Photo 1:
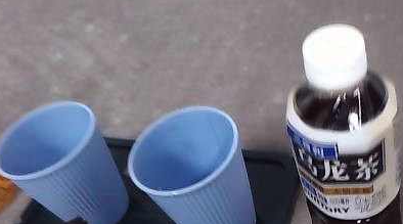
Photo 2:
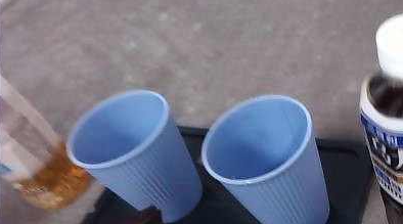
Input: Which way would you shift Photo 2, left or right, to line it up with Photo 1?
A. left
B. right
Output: A.
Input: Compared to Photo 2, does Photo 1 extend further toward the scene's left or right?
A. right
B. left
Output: A.
